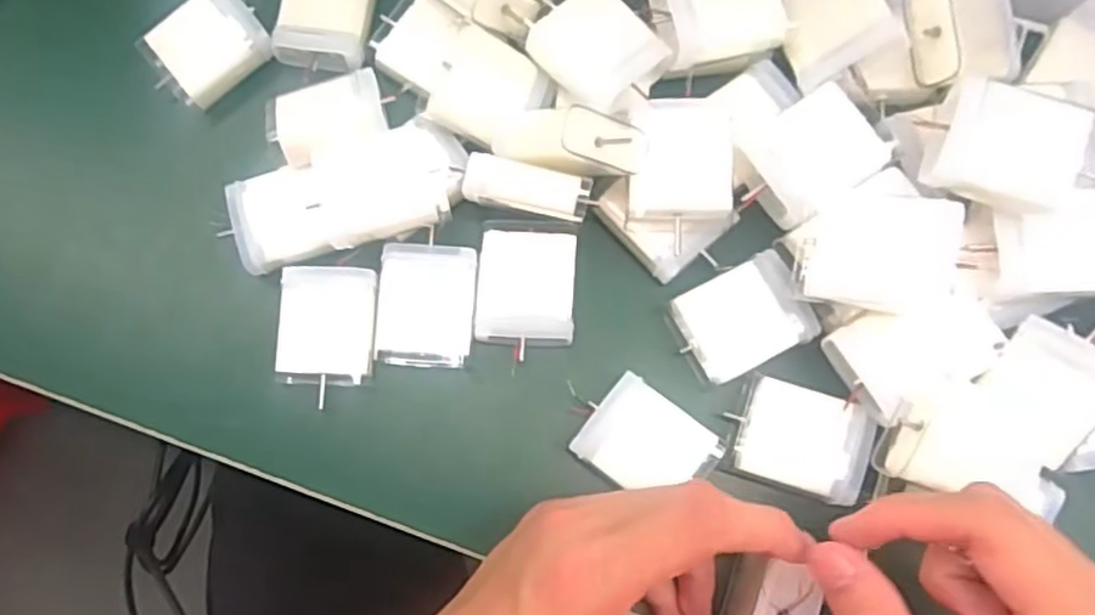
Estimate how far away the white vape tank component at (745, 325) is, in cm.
32.5
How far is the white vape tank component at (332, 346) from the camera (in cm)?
33.8
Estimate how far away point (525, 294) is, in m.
0.328
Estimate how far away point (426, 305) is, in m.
0.329
